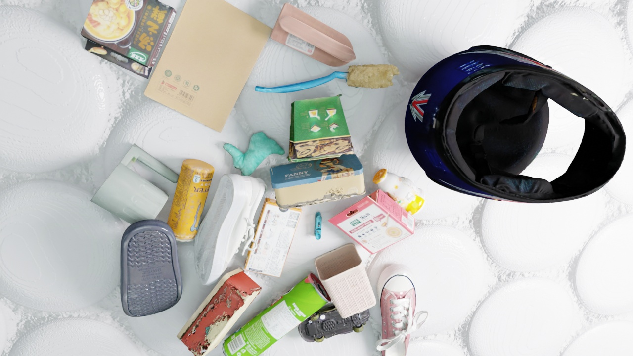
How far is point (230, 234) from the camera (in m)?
0.811
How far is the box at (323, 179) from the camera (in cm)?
84.2
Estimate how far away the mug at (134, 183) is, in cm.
80.9
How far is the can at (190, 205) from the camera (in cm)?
83.3
